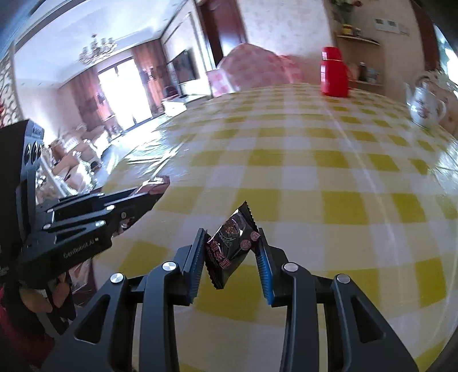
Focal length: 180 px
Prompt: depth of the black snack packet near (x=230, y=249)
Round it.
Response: Roughly 4 in.

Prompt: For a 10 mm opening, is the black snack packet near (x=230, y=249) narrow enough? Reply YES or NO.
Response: NO.

